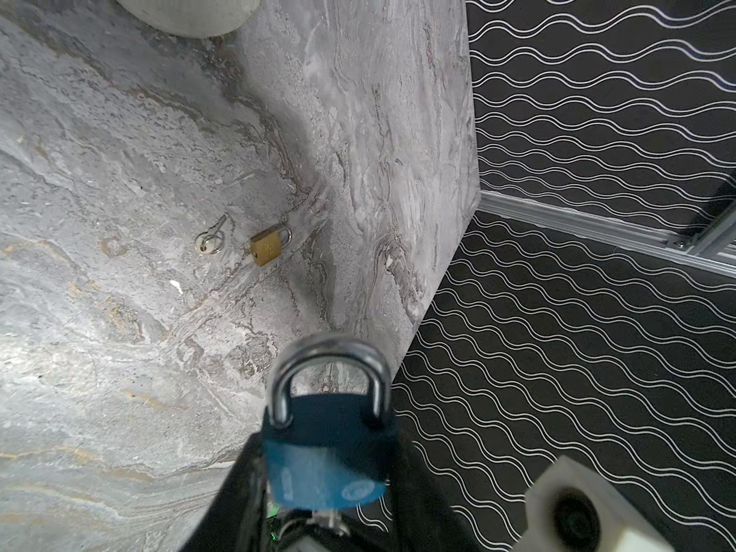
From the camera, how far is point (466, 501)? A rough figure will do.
approximately 64 centimeters
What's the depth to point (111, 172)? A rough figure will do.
approximately 16 centimeters
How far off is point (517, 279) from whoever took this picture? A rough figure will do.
approximately 76 centimeters
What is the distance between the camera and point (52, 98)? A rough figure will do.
approximately 13 centimeters
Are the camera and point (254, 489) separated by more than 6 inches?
no
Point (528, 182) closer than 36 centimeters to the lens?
no
